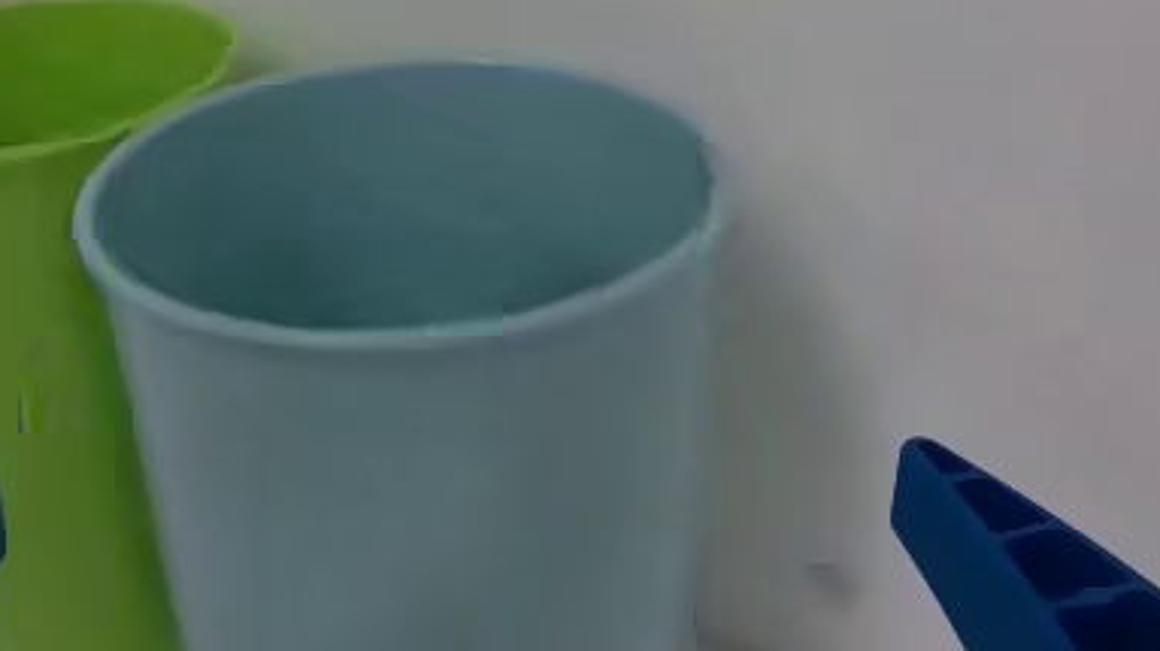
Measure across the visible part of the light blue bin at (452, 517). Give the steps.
Real size ≈ 14.3 cm
Endpoints: (175, 588), (700, 454)
Size in pixels = sqrt((700 - 175)^2 + (588 - 454)^2) = 542 px
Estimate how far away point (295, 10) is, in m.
0.441
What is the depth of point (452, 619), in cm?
27.7
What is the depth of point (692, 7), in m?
0.357
